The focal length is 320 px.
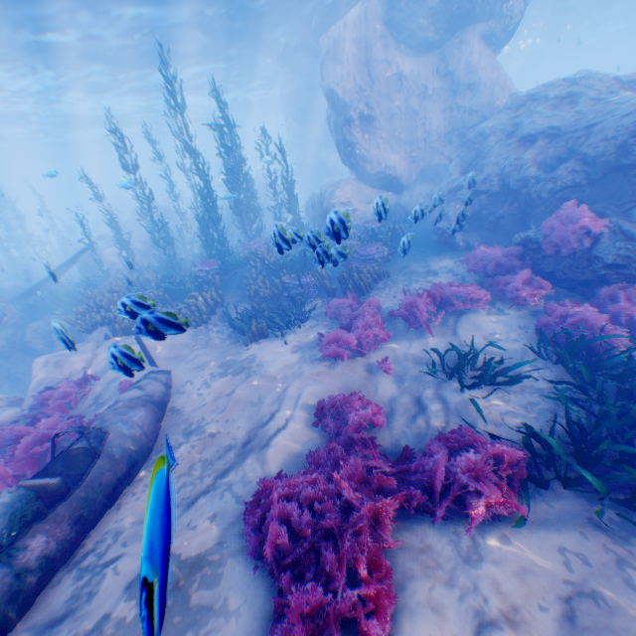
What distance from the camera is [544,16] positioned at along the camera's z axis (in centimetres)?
2842

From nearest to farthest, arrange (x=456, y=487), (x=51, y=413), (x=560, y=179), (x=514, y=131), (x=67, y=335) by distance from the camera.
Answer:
(x=456, y=487) < (x=67, y=335) < (x=51, y=413) < (x=560, y=179) < (x=514, y=131)

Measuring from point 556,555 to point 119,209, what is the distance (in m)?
45.4

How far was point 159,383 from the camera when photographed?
7598 millimetres

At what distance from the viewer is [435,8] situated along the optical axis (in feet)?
45.6

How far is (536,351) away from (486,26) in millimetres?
17180

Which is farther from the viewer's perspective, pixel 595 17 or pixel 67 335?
pixel 595 17

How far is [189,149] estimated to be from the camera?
11.6m

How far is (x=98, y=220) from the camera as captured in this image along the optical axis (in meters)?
37.7

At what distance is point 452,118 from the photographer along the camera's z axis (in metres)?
15.1

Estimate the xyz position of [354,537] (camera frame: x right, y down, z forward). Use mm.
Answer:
(385, 2327, 3377)

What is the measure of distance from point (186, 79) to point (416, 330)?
3096 cm

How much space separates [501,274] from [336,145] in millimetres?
11630

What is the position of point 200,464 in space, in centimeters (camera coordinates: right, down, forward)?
(-201, 250, 542)

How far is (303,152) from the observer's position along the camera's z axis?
30938mm

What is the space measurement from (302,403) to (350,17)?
18.0 meters

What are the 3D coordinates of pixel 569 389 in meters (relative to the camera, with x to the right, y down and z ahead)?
(4.02, 1.13, 5.08)

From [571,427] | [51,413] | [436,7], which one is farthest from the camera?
[436,7]

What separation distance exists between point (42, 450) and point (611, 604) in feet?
28.5

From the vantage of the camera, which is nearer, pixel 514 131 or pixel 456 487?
pixel 456 487

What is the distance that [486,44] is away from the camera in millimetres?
15742

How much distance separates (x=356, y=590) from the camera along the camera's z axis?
9.15 feet

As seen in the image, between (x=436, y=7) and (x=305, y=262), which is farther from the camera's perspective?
(x=436, y=7)
